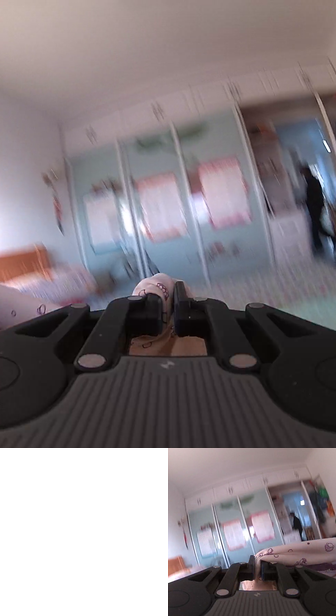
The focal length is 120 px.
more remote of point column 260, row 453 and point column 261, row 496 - point column 261, row 496
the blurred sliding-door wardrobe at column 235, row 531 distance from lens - 2.52 m
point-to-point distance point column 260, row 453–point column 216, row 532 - 1.93 m
